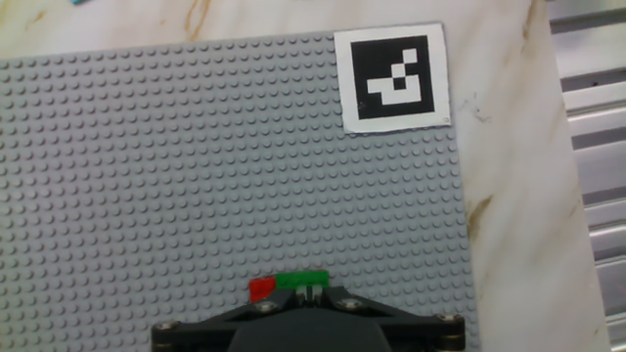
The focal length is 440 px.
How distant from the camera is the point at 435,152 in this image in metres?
0.290

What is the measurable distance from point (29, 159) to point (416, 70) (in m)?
0.247

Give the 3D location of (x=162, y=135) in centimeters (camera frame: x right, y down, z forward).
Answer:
(-9.5, -2.3, 27.6)

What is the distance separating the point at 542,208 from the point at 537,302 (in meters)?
0.062

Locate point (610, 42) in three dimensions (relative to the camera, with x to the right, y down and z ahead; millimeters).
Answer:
(202, -89, 303)

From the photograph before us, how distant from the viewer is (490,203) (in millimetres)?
293

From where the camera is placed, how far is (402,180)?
0.945 ft

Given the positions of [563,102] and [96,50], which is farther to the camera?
[563,102]

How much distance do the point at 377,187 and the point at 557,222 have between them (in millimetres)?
124

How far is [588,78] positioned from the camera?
301mm

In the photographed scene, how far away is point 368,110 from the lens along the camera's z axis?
0.934 feet

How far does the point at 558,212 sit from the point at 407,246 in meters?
0.106

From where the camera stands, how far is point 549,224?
11.68 inches

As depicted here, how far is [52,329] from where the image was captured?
10.58 inches

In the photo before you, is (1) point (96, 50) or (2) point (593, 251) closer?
(1) point (96, 50)

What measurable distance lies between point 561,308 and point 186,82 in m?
0.287

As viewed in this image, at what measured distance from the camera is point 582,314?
0.298m

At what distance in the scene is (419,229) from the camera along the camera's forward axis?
0.288 metres

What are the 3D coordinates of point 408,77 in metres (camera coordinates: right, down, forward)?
(0.060, -0.061, 0.287)

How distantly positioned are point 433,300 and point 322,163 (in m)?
0.115
